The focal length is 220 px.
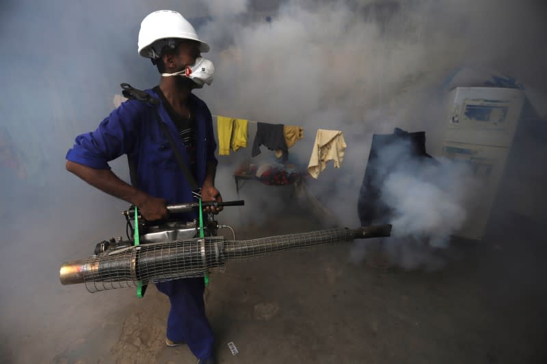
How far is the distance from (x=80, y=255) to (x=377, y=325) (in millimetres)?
5034

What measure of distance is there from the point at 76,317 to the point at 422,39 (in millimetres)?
7368

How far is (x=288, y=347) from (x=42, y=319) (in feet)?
10.5

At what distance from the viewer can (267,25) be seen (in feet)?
17.0

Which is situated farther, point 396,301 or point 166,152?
point 396,301

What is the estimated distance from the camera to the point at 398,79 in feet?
15.5

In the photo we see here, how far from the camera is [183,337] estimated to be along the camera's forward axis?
2.41 m

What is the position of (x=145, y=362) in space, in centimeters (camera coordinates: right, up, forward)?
(-135, -190, 231)

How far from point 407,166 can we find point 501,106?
79.2 inches

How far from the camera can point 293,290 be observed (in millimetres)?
3197

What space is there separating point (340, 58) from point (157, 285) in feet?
17.7

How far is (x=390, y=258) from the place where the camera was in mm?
3723

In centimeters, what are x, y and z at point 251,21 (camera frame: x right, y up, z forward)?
(-54, 391, 534)

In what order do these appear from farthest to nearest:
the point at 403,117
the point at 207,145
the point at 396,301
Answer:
the point at 403,117
the point at 396,301
the point at 207,145

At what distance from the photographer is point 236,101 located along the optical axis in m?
5.69

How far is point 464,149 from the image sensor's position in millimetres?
3979

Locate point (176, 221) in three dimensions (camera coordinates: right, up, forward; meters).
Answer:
(-0.77, -0.31, 1.73)

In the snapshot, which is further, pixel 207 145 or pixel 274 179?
pixel 274 179

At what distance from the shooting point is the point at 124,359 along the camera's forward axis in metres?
2.34

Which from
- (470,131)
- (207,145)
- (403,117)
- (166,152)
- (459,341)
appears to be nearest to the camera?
(166,152)

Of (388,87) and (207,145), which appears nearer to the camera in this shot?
(207,145)

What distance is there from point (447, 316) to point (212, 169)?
11.3 ft

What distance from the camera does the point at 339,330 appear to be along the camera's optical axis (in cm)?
262
